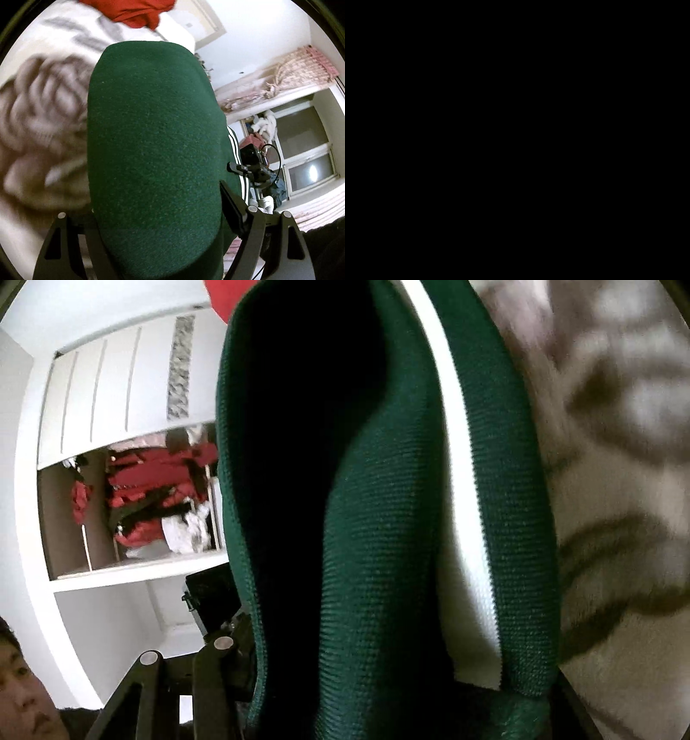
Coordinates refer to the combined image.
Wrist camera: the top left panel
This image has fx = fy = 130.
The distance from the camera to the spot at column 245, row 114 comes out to 123.2 centimeters.
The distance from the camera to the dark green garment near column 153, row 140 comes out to 8.1 centimeters.
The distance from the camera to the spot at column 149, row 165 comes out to 7.6 centimeters.
